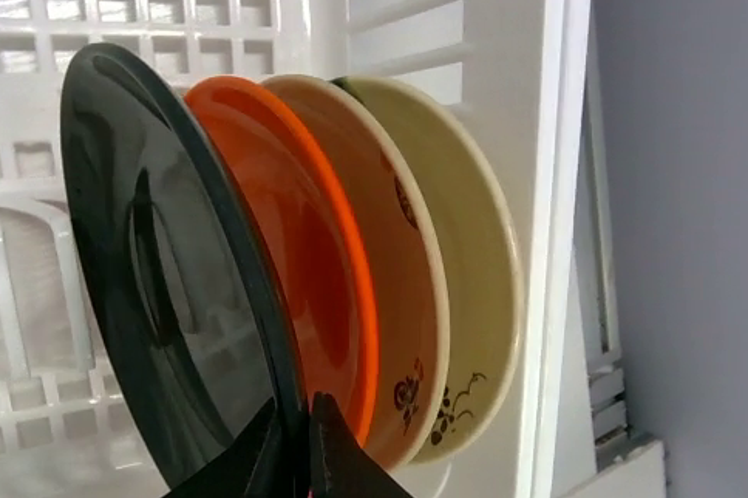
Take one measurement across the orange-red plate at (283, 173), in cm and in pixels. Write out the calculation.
Real span: about 10.8 cm
Opposite edges: (236, 78), (373, 405)
Span in pixels = sqrt((373 - 236)^2 + (405 - 78)^2) = 355 px
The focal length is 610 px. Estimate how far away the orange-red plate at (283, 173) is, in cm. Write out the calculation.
Depth = focal length * real span / span in pixels = 610 * 10.8 / 355 = 18.6 cm
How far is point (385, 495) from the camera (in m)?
0.085
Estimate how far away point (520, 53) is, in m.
0.186
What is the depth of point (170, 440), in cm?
21.0
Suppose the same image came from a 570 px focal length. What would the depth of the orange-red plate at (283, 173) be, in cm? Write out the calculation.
Depth = focal length * real span / span in pixels = 570 * 10.8 / 355 = 17.3 cm
